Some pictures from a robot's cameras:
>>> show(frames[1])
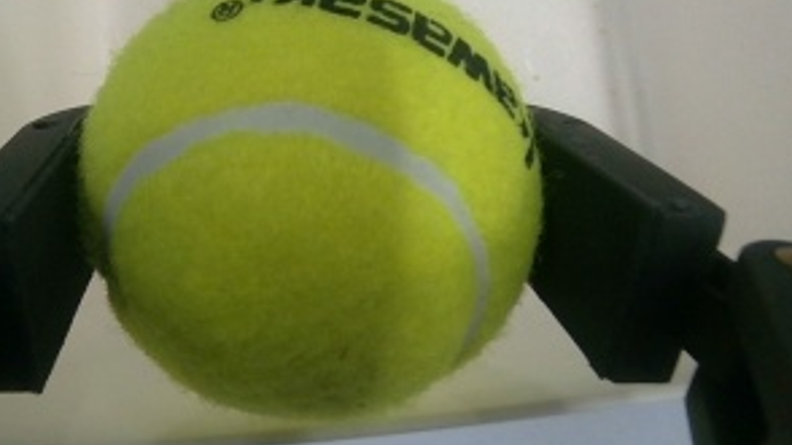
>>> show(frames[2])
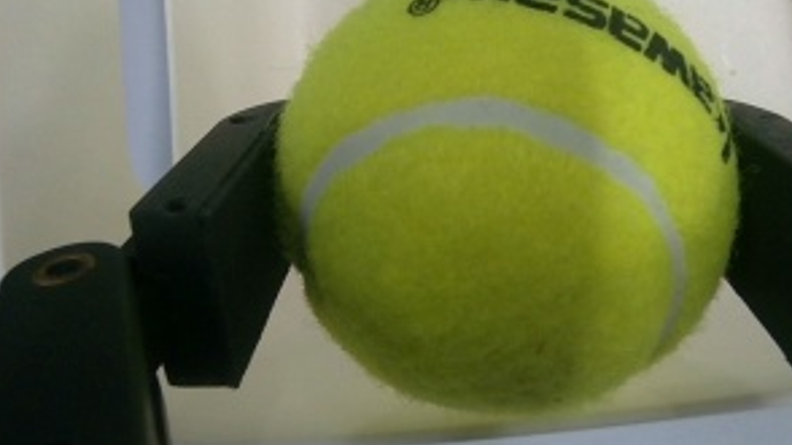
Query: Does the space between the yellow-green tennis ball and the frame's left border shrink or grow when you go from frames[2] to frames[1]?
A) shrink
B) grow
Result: A)
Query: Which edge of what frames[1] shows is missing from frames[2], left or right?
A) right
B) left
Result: A)
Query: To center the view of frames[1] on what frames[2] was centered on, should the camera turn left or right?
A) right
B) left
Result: B)
